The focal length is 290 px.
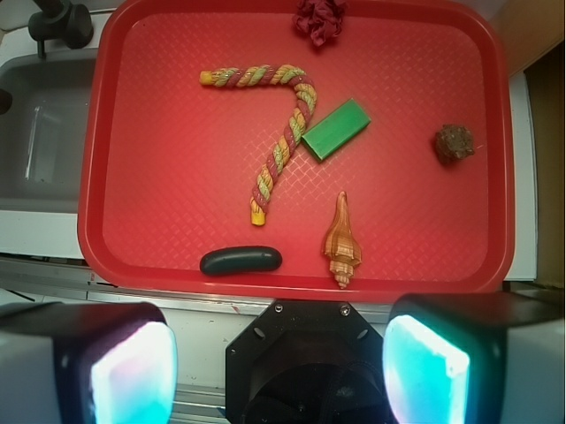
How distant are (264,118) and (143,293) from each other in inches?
8.94

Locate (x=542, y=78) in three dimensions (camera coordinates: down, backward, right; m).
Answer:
(-0.154, -0.285, 0.306)

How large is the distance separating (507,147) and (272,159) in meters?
0.243

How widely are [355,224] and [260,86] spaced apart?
18.0 cm

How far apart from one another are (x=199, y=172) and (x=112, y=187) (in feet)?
0.321

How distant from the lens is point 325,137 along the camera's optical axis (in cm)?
29.3

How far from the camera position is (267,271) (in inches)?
11.57

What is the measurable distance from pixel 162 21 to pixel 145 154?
162mm

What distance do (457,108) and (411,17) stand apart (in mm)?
117

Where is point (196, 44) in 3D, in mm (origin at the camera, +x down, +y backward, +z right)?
(-195, -321, -82)

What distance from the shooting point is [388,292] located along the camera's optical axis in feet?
0.904

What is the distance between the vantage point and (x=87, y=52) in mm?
347

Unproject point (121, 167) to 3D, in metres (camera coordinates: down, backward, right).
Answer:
(-0.053, -0.314, -0.161)

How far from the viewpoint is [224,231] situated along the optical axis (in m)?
0.302

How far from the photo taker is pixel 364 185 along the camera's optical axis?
0.299 meters

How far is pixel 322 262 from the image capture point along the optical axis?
0.294 metres

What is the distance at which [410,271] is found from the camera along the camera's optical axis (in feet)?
0.953

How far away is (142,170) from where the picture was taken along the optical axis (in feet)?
1.024
